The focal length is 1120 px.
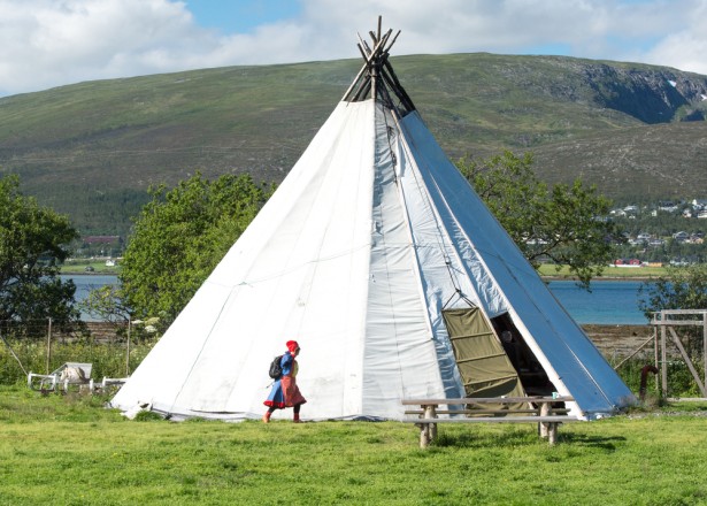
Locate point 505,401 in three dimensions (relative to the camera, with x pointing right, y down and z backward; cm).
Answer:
(223, 219, -1644)

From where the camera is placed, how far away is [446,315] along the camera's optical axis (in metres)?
20.6

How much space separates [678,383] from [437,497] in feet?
60.4

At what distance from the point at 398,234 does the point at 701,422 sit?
21.5ft

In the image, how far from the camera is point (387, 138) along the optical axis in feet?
75.5

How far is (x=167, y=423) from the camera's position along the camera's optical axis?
20.2m

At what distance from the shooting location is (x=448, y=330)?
2039 centimetres

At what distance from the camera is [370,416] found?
1953 cm

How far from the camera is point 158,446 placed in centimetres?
1661

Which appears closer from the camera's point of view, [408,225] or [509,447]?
[509,447]

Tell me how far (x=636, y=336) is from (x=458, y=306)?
47387 mm

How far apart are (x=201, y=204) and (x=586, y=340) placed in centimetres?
3624

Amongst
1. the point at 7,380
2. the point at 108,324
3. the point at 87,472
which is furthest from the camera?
the point at 108,324

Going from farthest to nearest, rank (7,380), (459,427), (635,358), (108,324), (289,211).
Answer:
(108,324) > (635,358) > (7,380) > (289,211) > (459,427)

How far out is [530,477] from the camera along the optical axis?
561 inches

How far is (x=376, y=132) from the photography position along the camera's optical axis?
23000mm

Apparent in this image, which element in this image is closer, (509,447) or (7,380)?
(509,447)

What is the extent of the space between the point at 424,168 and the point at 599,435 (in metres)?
7.50

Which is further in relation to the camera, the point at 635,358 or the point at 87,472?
the point at 635,358

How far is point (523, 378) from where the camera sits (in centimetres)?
2212

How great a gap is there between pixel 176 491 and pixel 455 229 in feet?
33.0

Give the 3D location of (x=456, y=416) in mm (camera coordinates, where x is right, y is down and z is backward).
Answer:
(1807, 2862, -19531)

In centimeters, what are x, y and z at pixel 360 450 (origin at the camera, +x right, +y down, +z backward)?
(10, 287, -1630)
